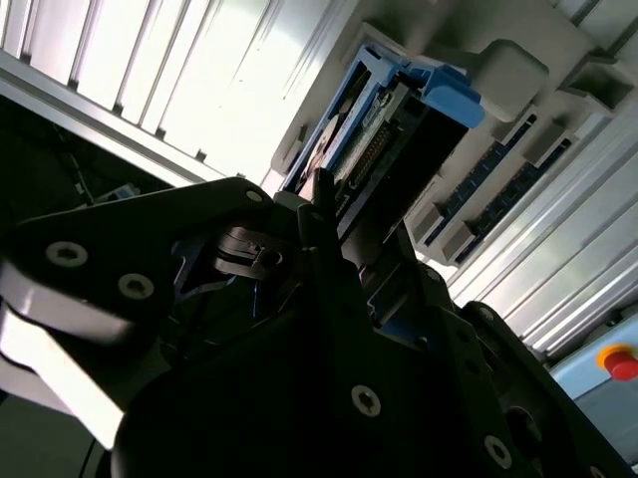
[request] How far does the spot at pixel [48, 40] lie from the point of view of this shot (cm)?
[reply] 31.7
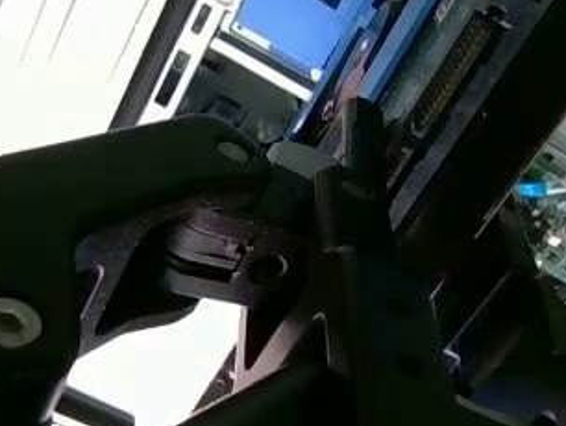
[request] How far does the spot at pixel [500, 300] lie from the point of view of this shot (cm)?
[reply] 12.5
